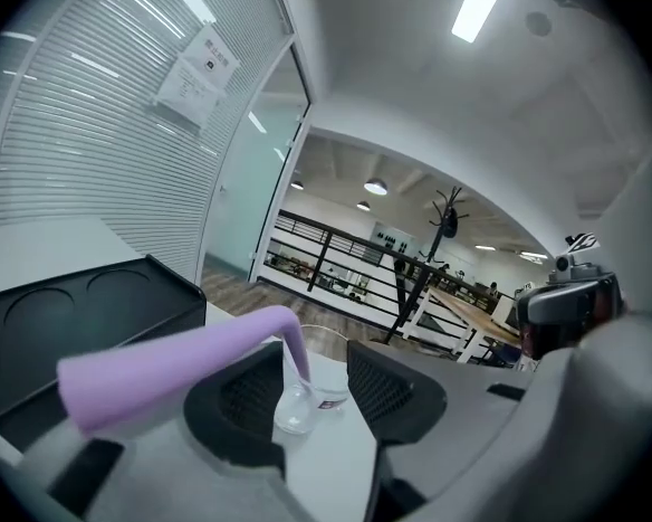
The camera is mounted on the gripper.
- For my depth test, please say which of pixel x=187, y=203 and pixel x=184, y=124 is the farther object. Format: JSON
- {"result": "pixel x=187, y=203"}
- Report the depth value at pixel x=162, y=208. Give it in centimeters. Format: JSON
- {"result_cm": 61}
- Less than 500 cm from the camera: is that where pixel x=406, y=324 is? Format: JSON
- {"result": true}
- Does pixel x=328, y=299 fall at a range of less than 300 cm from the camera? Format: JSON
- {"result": true}
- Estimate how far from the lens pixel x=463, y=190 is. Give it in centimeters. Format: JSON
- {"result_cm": 185}
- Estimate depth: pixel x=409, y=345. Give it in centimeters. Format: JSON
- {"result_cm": 193}
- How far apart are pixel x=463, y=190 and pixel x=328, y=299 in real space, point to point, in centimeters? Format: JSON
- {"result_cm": 238}
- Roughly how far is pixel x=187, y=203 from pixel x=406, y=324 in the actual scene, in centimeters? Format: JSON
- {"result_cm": 271}
